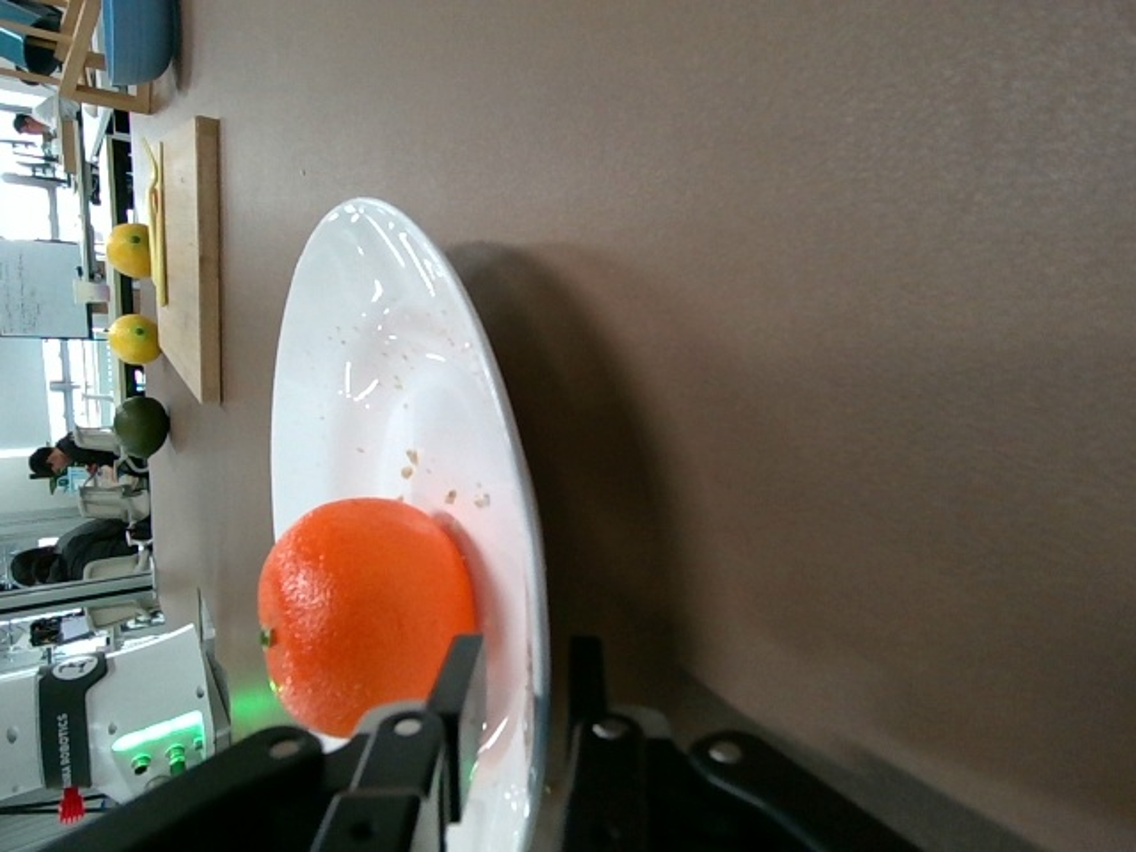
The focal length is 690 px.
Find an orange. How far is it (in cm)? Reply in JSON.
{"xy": [364, 593], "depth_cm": 19.1}
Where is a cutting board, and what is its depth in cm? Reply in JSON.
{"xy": [190, 149], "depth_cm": 56.9}
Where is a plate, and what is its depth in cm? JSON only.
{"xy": [387, 391], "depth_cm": 26.0}
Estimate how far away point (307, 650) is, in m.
0.19
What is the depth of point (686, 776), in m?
0.11
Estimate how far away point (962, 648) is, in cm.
10.6
